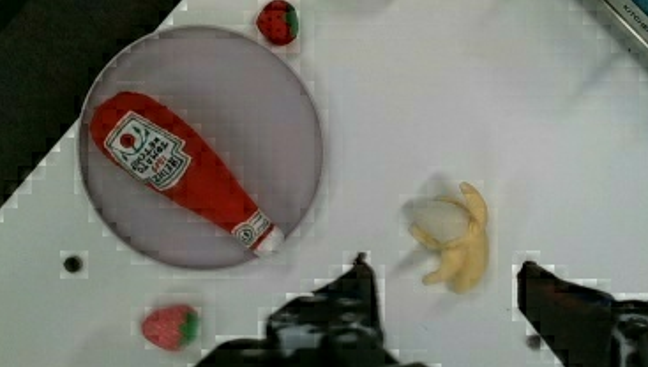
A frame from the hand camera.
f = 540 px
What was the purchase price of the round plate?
The photo cannot show this.
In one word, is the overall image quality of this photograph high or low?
Low
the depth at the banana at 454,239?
58.0 centimetres
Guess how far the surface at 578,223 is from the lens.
57.9 centimetres
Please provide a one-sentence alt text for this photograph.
A robotic gripper is positioned above a white surface holding a red ketchup bottle on a round plate, a partly peeled banana and two strawberries.
